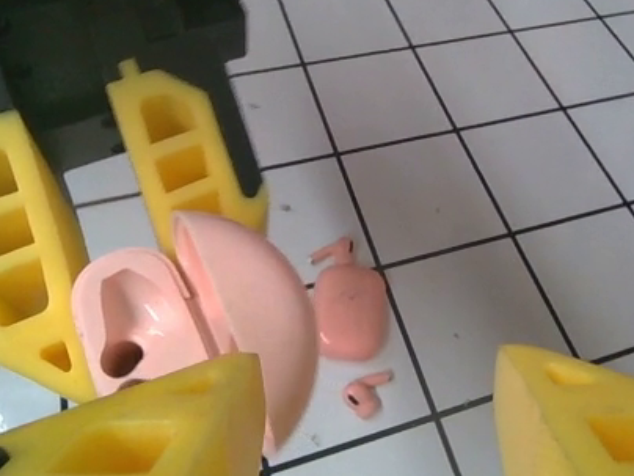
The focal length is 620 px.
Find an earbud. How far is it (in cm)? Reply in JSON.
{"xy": [361, 398], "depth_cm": 35.9}
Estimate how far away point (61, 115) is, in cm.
16.3
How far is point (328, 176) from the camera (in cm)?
45.9
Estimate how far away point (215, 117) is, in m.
0.136
